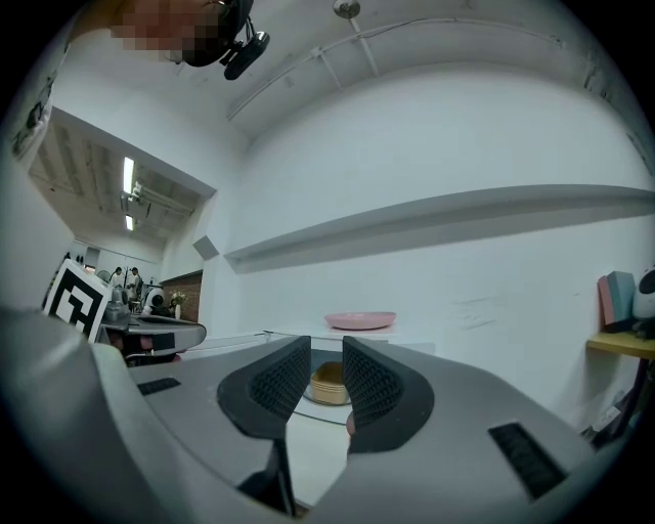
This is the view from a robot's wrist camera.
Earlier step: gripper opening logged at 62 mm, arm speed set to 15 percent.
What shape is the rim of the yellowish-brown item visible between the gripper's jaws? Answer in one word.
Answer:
Round
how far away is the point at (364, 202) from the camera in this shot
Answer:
670 mm
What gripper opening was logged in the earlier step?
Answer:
The gripper opening was logged at 62 mm.
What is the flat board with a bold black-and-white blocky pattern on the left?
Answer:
It looks like a square visual marker, similar to a fiducial tag.
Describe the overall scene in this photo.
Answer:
A wide fisheye view shows a gripper with two dark textured jaws in front of a white table, with dishes on and around it. The room has plain white walls with a long ledge, and an opening on the left leads to another area with ceiling lights. A black-and-white patterned marker board stands at the left, and a shelf with a few items is at the right.
